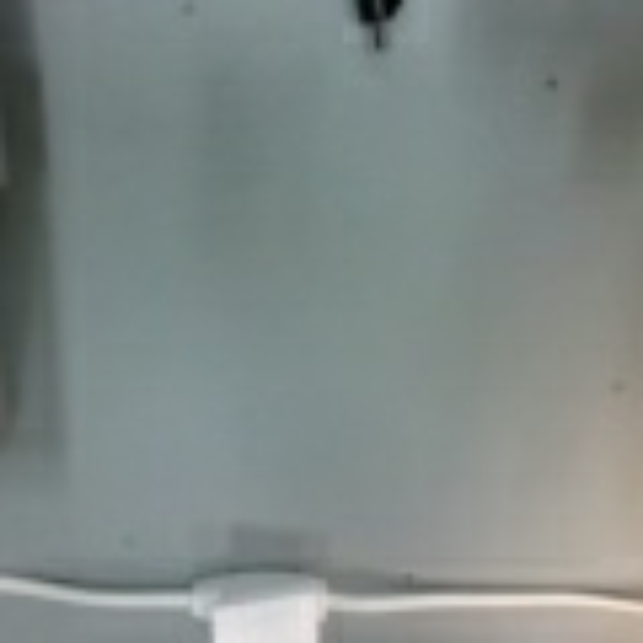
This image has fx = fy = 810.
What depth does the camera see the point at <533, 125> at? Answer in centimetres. 29.7 centimetres.
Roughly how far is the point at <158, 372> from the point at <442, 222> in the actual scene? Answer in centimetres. 12.6 centimetres.
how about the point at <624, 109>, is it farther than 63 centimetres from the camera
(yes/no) No.
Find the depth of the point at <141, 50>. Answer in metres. 0.285 metres.
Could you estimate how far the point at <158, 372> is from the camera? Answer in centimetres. 32.2 centimetres.
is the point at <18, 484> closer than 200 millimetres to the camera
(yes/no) No.
